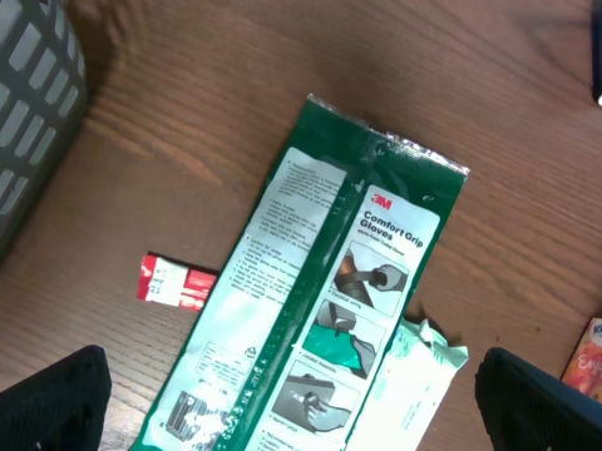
(1) what's the in-plane offset to the green glove package at <269, 383> from the tool tip's line
Solution: Left by 1.4cm, down by 15.2cm
(2) What's the spacing between the jaw tips and the small red packet at <177, 283>?
Solution: 22.5cm
(3) In the direction the gripper is pointing, how far off is the green glove package at <269, 383>?
Solution: 13.6cm
